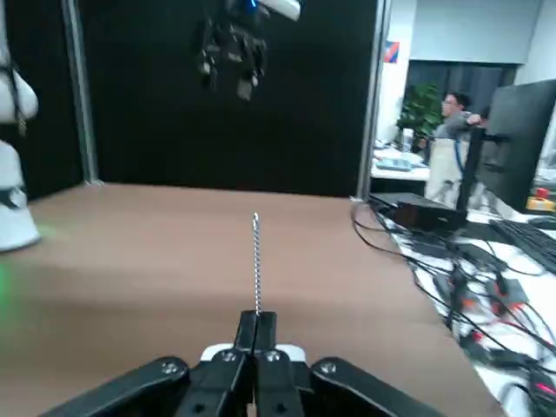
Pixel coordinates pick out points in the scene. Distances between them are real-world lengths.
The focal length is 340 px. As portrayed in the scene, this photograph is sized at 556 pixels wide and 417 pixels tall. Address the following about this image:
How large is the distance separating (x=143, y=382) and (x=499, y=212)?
57.54 inches

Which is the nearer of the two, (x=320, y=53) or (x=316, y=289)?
(x=316, y=289)

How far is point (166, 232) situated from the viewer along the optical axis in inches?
37.84

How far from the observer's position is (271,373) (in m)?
0.10

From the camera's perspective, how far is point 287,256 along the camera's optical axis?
33.29 inches

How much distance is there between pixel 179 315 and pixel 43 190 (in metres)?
0.96

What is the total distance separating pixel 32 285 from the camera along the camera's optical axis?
25.97 inches

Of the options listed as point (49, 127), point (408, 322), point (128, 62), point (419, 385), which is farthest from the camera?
point (128, 62)

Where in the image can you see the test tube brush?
(257, 260)

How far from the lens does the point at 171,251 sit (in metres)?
0.84

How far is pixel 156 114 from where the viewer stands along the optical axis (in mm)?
1381

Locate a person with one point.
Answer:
(452, 113)

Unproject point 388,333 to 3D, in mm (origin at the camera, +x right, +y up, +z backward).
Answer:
(187, -210, -571)

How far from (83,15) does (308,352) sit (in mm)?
1466

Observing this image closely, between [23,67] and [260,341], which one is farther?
[23,67]

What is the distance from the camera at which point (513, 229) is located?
1062mm

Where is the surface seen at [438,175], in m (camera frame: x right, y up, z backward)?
(0.703, 0.150, -1.480)

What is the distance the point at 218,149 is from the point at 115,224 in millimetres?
554

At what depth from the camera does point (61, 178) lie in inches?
51.46
